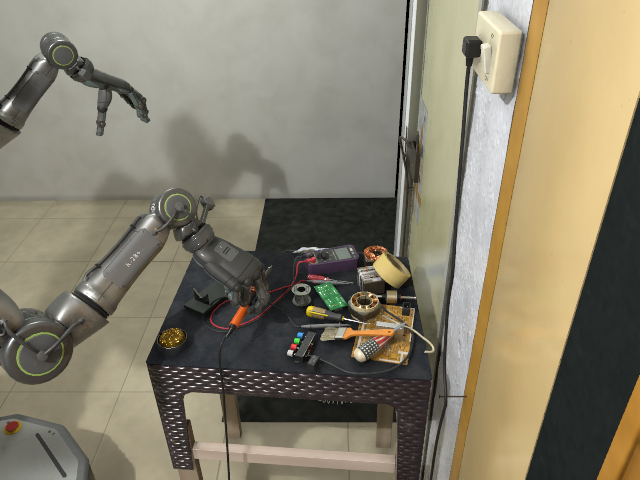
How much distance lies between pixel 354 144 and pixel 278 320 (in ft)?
6.225

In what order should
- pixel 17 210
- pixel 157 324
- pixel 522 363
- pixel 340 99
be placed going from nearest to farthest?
pixel 522 363 < pixel 157 324 < pixel 340 99 < pixel 17 210

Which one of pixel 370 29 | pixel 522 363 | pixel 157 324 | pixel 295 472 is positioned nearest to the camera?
pixel 522 363

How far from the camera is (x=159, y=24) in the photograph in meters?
2.672

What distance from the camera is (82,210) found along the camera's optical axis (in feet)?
10.184

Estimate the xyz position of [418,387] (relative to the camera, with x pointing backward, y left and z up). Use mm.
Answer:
(-1102, -191, -286)

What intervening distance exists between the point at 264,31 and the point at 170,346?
194.9cm

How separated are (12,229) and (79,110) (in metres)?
0.711

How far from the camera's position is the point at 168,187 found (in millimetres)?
3147

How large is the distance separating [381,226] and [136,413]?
1504mm

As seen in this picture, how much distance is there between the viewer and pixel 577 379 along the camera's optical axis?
1.844 feet

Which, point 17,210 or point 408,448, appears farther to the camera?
point 17,210

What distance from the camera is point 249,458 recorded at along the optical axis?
1.285m

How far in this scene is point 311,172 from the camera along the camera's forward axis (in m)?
3.083

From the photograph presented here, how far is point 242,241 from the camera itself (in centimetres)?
281.7

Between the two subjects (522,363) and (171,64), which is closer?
(522,363)

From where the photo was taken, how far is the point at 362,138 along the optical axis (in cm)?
297.0

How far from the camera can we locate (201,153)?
3032 mm

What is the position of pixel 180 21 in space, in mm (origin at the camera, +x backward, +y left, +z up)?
(-2663, 654, 1024)

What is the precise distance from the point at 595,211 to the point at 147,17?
2591mm

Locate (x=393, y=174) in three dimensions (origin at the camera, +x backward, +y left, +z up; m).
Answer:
(-3.082, -0.399, 0.355)

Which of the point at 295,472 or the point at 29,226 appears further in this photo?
the point at 29,226

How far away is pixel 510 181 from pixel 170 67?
237.6cm
